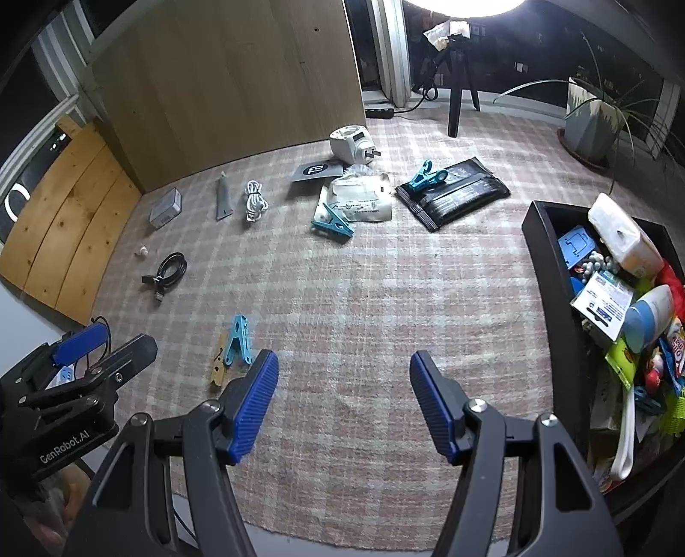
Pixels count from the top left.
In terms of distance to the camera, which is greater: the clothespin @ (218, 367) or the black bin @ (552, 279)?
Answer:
clothespin
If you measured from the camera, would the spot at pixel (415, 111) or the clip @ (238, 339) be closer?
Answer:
clip @ (238, 339)
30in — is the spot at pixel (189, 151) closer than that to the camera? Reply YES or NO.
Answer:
YES
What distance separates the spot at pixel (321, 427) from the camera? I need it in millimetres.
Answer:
207
